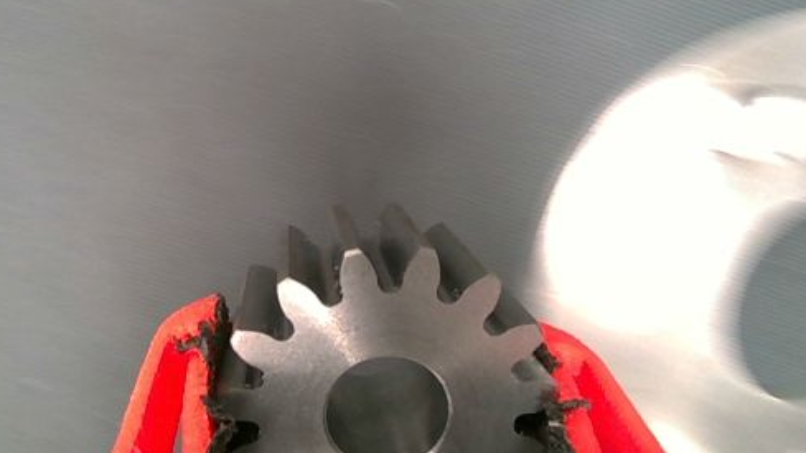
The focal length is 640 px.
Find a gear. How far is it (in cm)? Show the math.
Location: (384, 376)
Edge pixels: (227, 360), (539, 408)
Span in pixels = sqrt((539 - 227)**2 + (408 - 360)**2) = 316 px
Physical span ~ 3.9 cm
Distance = focal length * physical span / span in pixels = 640 * 3.9 / 316 = 7.9 cm
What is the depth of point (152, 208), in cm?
14.5
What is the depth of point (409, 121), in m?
0.147
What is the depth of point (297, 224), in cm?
14.8
